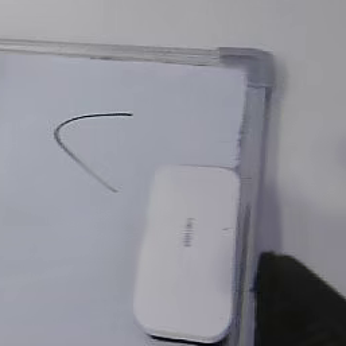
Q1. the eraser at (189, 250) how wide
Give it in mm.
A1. My estimate is 62 mm.

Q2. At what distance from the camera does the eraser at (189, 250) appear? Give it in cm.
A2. I'd say 43.1 cm.

